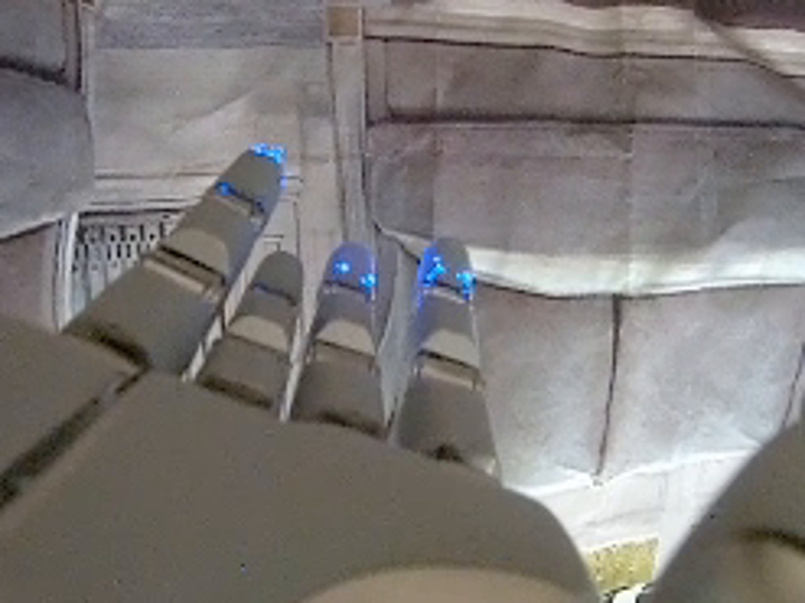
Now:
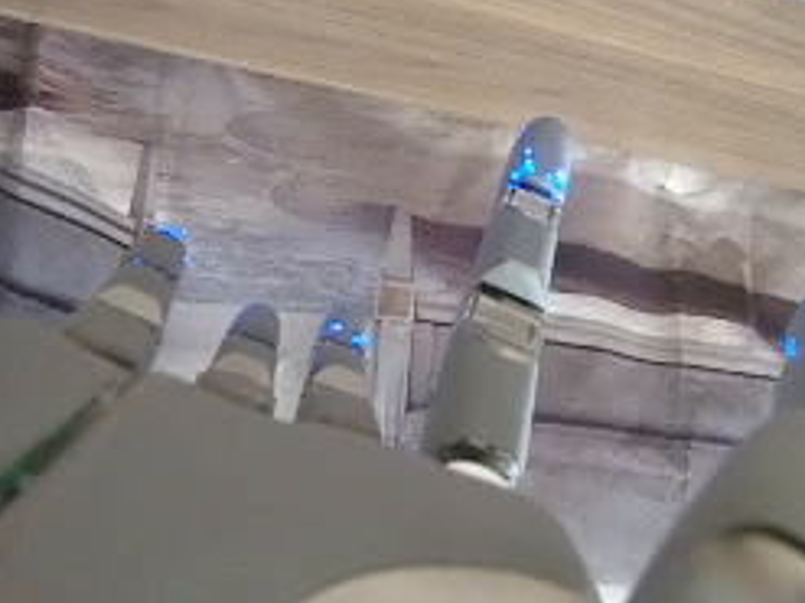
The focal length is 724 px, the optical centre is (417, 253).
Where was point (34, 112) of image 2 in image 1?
out of view
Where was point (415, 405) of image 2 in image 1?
[374, 120]
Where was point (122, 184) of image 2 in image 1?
out of view
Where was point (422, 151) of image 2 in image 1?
out of view
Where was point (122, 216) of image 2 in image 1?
out of view
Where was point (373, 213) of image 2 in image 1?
out of view
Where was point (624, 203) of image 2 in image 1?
out of view
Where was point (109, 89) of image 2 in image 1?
out of view
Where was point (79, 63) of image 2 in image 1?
out of view
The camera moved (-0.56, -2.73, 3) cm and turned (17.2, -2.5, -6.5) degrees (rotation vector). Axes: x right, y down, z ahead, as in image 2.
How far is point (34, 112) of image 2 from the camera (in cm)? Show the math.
Same point in image 1: out of view, so can't triangulate
Estimated depth ≈ 50.7 cm
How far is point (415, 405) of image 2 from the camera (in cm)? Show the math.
Same point in image 1: (374, 120)
Lens distortion: small, but non-square pixels can throw off triangulation
Estimated depth ≈ 47.8 cm
